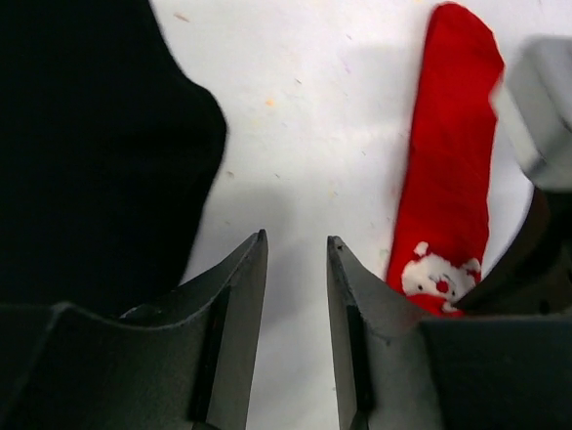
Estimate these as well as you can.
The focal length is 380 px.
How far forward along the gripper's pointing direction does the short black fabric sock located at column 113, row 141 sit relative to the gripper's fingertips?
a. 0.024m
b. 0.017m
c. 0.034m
c
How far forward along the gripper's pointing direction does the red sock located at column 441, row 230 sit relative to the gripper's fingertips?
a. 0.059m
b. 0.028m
a
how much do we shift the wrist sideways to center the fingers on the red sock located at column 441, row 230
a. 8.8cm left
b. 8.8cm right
b
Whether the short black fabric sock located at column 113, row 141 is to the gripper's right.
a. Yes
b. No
b
